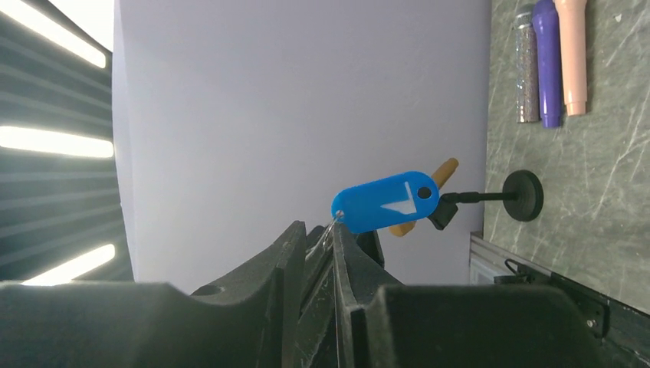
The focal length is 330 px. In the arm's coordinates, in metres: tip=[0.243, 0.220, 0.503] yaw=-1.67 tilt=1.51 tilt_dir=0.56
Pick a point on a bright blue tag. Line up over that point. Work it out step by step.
Bright blue tag: at (387, 202)
Where the gripper would land: (408, 223)
Gap right in the picture: about -0.006 m
Gap up in the picture: about 0.009 m
Picture right, in the arm's axes = (cos(yaw), sin(yaw)) = (cos(-1.67), sin(-1.67)) = (-0.099, -0.995)
Picture up, in the arm's axes = (-sin(yaw), cos(yaw)) = (0.995, -0.099)
Move = gap right * picture right + gap up * picture up = -0.006 * (-0.099, -0.995) + 0.009 * (0.995, -0.099) = (0.010, 0.005) m
New position = tip + move = (0.243, 0.220) + (0.010, 0.005) = (0.253, 0.225) m
Length of the move = sqrt(0.010^2 + 0.005^2) = 0.011 m
Lined up before moving (within 0.02 m)? 0.011 < 0.02, so yes
